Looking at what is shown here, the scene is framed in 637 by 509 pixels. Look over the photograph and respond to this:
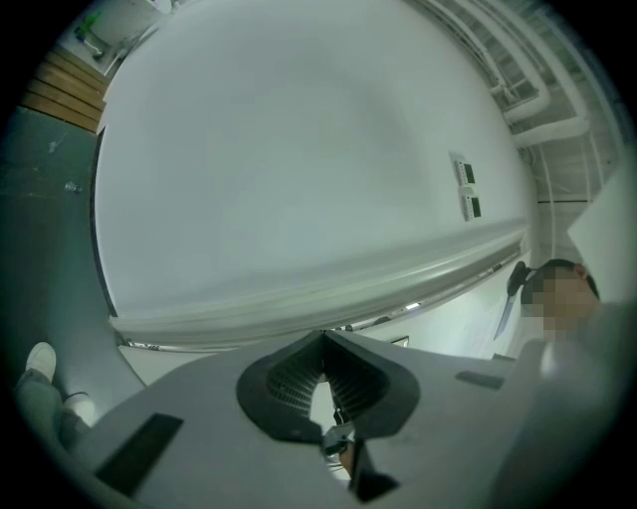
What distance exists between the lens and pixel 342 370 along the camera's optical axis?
0.080m

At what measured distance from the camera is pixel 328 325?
1.072 feet

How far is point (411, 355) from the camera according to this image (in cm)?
6.2

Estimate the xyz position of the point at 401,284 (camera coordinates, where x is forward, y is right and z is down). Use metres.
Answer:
(0.337, 0.201, 0.067)

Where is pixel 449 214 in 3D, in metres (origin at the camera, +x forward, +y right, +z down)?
(0.336, 0.366, -0.122)

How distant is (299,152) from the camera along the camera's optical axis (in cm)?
28.2

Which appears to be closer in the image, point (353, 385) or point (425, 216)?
point (353, 385)

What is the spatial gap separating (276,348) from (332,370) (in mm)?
45

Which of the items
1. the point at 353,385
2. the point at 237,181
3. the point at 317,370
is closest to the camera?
the point at 353,385

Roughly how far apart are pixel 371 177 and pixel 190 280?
0.507 metres

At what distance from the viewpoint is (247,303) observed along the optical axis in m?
0.324

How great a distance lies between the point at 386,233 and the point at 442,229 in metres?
0.182

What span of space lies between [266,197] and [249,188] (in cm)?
4.3

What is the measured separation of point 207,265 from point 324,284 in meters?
0.282

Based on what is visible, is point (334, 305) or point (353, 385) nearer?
point (353, 385)

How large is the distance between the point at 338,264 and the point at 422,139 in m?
0.409

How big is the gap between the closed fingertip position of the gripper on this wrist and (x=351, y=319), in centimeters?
24.8

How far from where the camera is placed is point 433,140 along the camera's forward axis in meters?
0.295

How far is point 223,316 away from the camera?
0.320 m

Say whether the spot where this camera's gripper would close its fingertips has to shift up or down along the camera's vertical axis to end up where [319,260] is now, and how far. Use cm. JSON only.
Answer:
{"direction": "up", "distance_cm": 4.6}

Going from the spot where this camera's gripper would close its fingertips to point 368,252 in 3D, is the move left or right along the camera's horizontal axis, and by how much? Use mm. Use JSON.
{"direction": "right", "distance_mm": 106}

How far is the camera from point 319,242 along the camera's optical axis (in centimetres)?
32.2

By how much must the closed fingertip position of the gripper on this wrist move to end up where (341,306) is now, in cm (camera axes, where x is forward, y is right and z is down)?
(22.7, 4.5, 6.1)

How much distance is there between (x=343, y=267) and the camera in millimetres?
335

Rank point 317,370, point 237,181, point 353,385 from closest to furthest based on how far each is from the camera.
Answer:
point 353,385
point 317,370
point 237,181

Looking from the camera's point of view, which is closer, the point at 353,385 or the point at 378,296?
the point at 353,385

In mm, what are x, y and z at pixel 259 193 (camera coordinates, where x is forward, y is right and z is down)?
(292, -127, -136)
